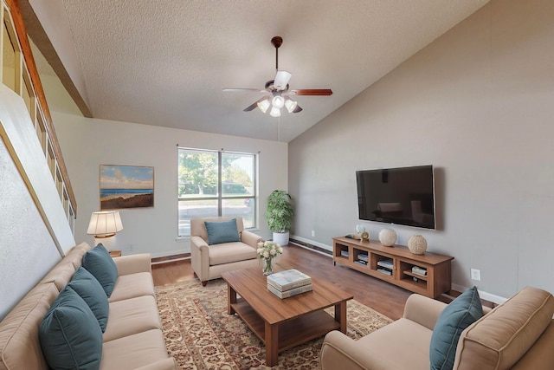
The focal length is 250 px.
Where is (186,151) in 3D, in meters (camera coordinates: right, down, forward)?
(-1.82, -0.68, 5.00)

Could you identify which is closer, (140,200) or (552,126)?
(552,126)

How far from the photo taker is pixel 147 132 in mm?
4504

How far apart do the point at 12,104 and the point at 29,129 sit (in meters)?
0.30

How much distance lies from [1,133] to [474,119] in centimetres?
415

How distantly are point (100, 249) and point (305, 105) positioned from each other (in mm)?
3701

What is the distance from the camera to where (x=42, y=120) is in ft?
7.11

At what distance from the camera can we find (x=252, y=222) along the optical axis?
582 cm

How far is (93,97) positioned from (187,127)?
60.3 inches

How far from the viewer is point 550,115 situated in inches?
96.1

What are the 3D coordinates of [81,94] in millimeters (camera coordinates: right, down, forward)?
(-2538, -1170, 3223)

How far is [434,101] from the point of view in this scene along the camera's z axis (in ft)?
10.9

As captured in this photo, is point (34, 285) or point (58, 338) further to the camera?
point (34, 285)

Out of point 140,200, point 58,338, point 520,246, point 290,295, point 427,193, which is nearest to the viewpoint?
point 58,338

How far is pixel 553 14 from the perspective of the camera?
7.91 ft

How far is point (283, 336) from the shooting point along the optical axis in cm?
208

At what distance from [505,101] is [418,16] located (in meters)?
1.37

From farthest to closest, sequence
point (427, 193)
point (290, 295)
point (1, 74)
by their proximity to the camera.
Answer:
1. point (427, 193)
2. point (290, 295)
3. point (1, 74)

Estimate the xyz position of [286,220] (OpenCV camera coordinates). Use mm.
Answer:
(206, 806, 5629)

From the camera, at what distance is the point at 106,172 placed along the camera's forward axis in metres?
4.15

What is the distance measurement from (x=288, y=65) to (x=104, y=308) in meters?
3.34

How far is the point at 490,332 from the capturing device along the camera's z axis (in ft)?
2.93

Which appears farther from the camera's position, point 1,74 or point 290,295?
point 290,295
